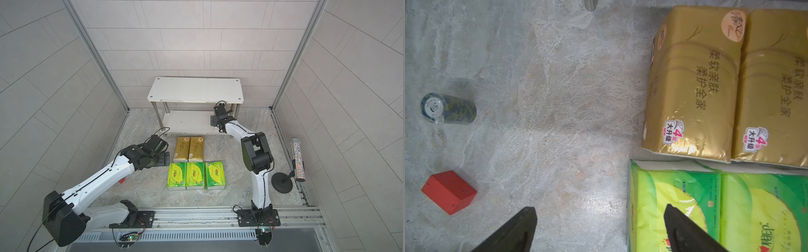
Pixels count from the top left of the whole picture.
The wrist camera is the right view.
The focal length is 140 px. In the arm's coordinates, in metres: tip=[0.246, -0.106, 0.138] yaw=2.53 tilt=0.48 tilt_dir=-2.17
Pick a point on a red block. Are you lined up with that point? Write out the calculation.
Red block: pixel (448, 191)
Spot straight below the gripper: (602, 165)
Offset right in the image ≈ -0.225 m
Offset up in the image ≈ -0.029 m
Image right, in the arm's axes = (cos(yaw), sin(yaw)) = (cos(2.53), sin(2.53)) = (-0.819, 0.574)
Image up, in the arm's axes = (-sin(yaw), cos(yaw)) = (-0.574, -0.819)
Move = offset right * image right + offset up * image up = -0.225 * (-0.819, 0.574) + (-0.029) * (-0.574, -0.819) = (0.201, -0.105) m
Goal = tip + move = (0.246, -0.106) + (0.201, -0.105) = (0.447, -0.211) m
Length of the move = sqrt(0.201^2 + (-0.105)^2) = 0.227 m
Lined up (within 0.02 m)? 0.227 >= 0.02, so no
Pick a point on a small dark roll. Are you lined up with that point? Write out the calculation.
Small dark roll: pixel (448, 108)
Spot straight below the gripper: (602, 165)
Offset right in the image ≈ -0.209 m
Offset up in the image ≈ 0.082 m
Image right, in the arm's axes = (cos(yaw), sin(yaw)) = (cos(2.53), sin(2.53)) = (-0.819, 0.574)
Image up, in the arm's axes = (-sin(yaw), cos(yaw)) = (-0.574, -0.819)
Move = offset right * image right + offset up * image up = -0.209 * (-0.819, 0.574) + 0.082 * (-0.574, -0.819) = (0.124, -0.187) m
Goal = tip + move = (0.246, -0.106) + (0.124, -0.187) = (0.370, -0.293) m
Length of the move = sqrt(0.124^2 + (-0.187)^2) = 0.224 m
Lined up (within 0.02 m)? 0.224 >= 0.02, so no
